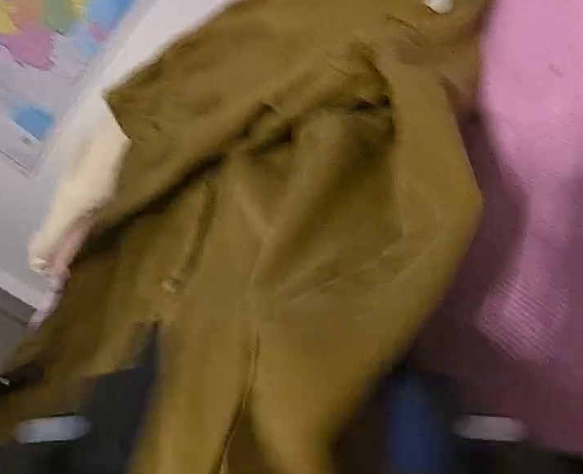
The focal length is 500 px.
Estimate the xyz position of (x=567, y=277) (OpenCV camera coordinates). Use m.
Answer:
(0.082, 0.013, 0.132)

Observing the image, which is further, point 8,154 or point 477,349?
point 8,154

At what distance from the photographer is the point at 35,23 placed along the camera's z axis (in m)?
0.69

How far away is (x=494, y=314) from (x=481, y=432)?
7.5 cm

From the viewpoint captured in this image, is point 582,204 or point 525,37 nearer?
point 582,204

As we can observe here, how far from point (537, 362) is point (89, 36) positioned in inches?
30.78

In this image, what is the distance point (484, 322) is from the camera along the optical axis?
0.15 m

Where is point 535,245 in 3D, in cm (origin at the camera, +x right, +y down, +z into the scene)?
(7.8, 0.4, 14.7)

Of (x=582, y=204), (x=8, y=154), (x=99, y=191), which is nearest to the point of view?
(x=582, y=204)

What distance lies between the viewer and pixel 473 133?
198 millimetres

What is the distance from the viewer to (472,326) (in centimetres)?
15.0

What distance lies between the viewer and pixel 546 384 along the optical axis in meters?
0.12

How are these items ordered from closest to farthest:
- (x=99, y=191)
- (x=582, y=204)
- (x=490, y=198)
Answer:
(x=582, y=204), (x=490, y=198), (x=99, y=191)

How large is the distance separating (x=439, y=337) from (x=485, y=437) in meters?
0.08

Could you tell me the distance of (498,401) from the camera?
0.419 ft

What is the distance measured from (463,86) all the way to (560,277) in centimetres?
10.7

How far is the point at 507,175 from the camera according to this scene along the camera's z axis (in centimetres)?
17.2

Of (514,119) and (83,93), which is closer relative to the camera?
(514,119)

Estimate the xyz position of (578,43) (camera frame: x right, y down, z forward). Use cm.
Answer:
(12.1, -7.8, 17.2)

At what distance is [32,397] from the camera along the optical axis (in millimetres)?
405

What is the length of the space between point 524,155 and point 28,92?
0.91 metres

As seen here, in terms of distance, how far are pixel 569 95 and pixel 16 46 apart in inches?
34.18

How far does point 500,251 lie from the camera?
0.16 m
